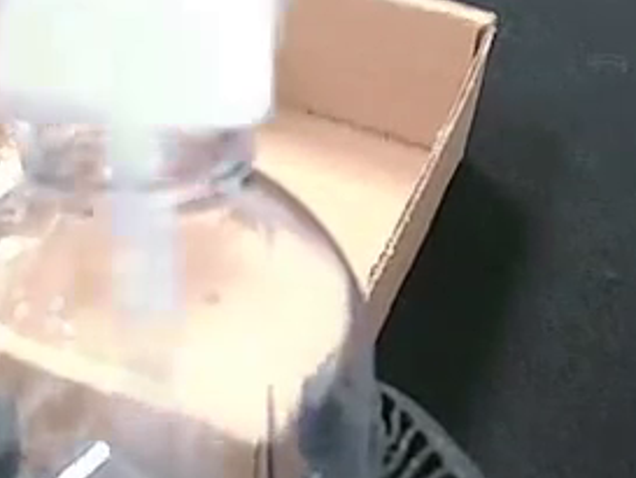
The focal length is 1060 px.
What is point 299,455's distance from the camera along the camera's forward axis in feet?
0.333

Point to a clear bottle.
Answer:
[140,353]

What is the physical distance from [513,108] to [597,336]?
0.329 ft

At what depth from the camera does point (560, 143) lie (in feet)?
1.245

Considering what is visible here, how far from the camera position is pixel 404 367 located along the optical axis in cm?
31.4

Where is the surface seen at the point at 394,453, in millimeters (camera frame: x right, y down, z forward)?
(8, 22, 110)

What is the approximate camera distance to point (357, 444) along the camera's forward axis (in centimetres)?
10.6

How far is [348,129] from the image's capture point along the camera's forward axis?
1.286ft

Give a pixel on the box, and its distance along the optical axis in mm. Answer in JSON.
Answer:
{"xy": [399, 131], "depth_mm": 386}

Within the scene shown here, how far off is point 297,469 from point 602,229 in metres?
0.271

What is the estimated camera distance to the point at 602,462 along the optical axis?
11.74 inches

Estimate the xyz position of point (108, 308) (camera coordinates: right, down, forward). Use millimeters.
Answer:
(-19, 7, 97)

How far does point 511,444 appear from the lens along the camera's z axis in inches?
11.81

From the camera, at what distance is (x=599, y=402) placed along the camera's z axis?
0.312 metres
